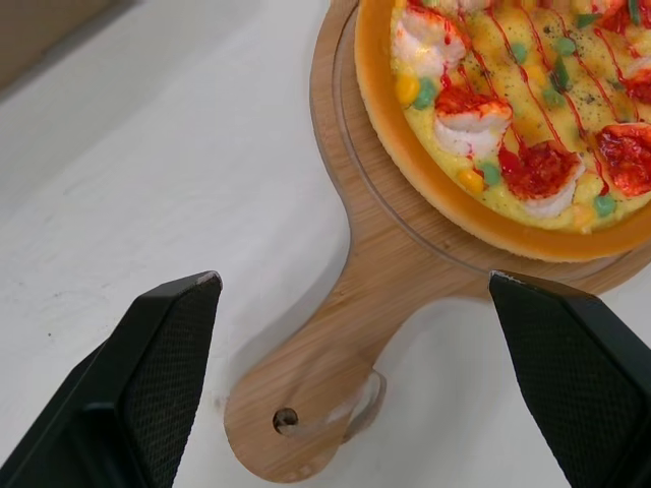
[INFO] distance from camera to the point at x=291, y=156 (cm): 17.2
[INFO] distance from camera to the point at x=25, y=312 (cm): 15.1
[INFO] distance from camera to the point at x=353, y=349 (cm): 15.4
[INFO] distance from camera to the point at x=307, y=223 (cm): 16.9
